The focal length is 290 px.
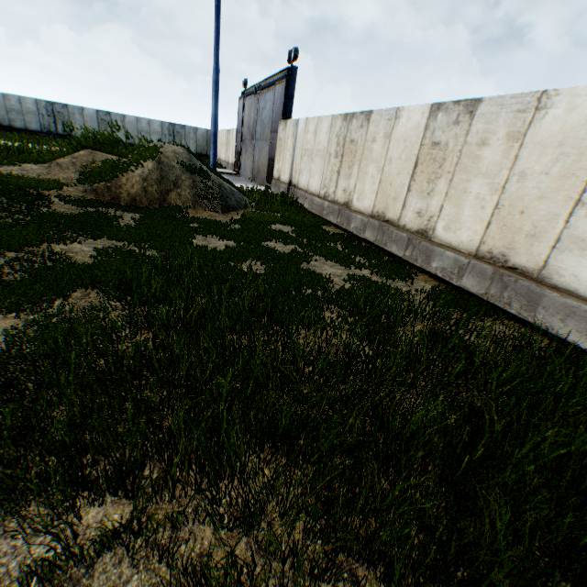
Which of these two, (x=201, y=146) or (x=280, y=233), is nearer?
(x=280, y=233)

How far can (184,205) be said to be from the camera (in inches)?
383

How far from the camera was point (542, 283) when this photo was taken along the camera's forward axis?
16.6ft

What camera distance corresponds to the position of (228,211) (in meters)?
10.7

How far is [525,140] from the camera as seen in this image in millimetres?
5207

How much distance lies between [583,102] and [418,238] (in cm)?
355

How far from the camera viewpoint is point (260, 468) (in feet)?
6.64

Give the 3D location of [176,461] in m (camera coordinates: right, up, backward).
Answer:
(-0.76, -1.10, -1.92)

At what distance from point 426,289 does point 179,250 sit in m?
5.20

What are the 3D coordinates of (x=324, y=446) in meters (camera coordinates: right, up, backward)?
(0.24, -1.18, -2.27)

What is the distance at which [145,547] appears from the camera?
1.75 m

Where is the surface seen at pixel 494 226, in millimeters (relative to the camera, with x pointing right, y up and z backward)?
(3936, 1318, -5738)

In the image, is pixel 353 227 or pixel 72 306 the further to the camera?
pixel 353 227

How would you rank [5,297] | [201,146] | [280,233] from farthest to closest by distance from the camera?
[201,146] → [280,233] → [5,297]

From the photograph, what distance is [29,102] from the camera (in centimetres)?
2817

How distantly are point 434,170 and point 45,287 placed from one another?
310 inches

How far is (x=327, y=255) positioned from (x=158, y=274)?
4.06m

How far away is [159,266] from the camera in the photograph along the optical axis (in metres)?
4.99

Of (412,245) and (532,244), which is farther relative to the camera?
(412,245)

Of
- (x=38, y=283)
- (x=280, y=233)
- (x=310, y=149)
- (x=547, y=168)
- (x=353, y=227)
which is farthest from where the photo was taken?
(x=310, y=149)

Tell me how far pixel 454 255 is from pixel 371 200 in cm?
347

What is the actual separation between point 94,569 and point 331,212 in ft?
36.0

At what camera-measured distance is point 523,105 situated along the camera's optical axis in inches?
205
